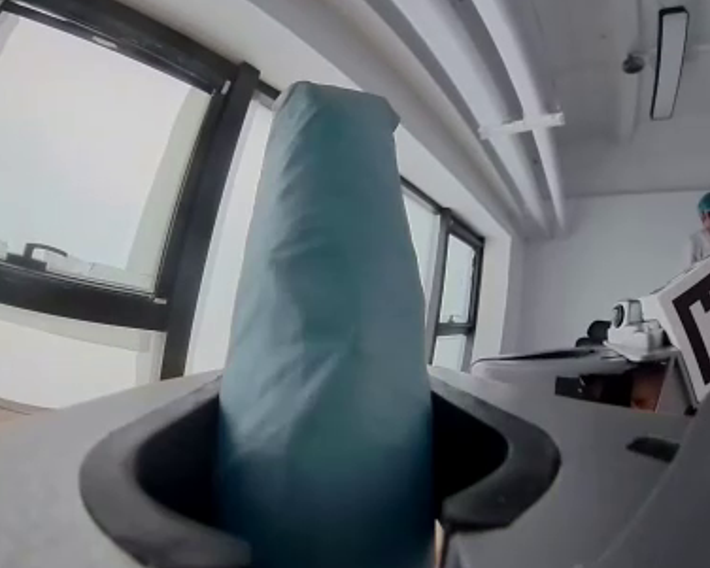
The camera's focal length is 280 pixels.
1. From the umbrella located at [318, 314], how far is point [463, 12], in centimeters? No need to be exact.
234 cm.
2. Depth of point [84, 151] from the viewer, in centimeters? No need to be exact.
55 cm.
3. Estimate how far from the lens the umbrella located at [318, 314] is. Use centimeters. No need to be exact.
8 cm.
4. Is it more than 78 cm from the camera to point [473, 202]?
Yes.
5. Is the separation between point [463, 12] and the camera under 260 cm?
Yes.
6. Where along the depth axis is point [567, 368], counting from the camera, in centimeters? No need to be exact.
15 cm.
